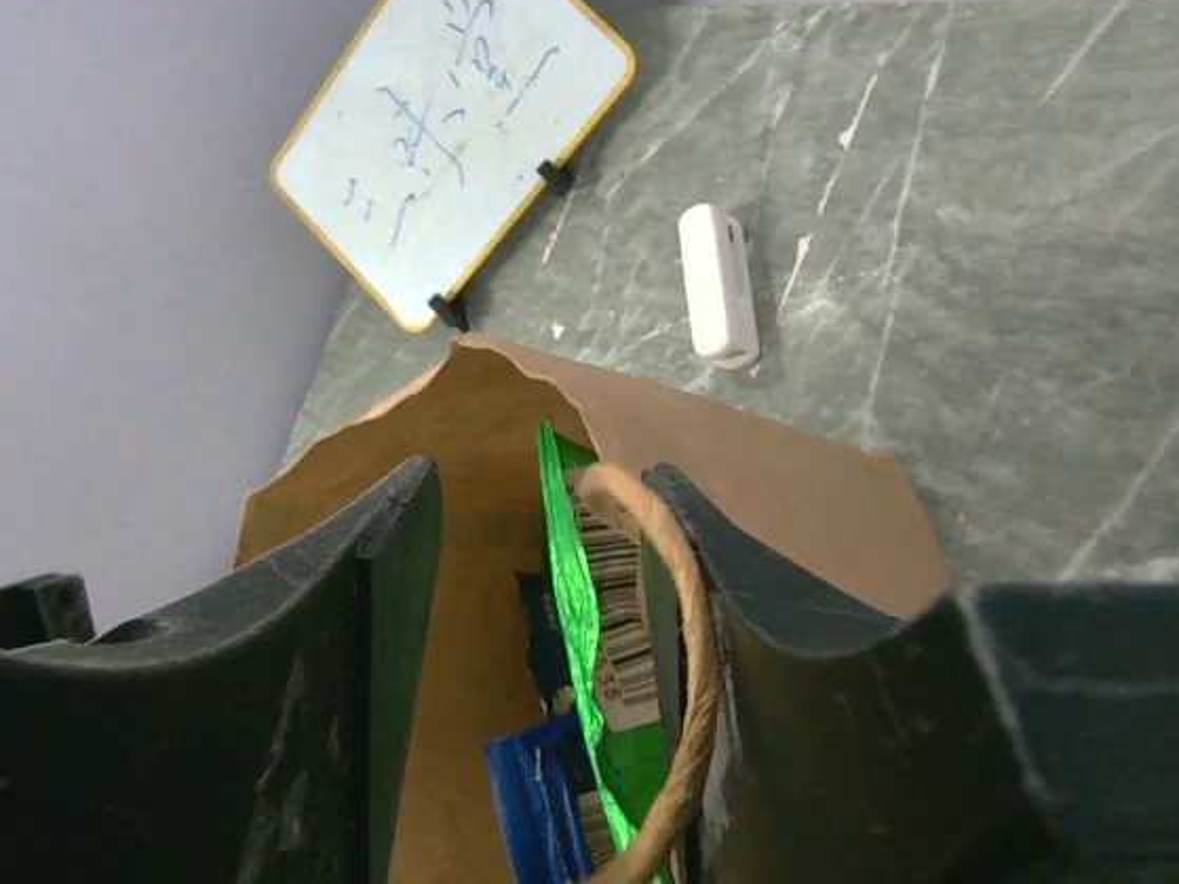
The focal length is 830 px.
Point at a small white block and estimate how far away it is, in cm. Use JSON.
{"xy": [718, 283], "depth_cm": 50.5}
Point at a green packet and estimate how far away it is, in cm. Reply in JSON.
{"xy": [589, 652], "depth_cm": 22.9}
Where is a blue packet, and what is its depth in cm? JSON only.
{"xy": [536, 802], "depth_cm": 30.5}
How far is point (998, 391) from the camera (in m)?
0.420
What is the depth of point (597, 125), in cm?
66.9
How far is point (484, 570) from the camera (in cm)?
36.2
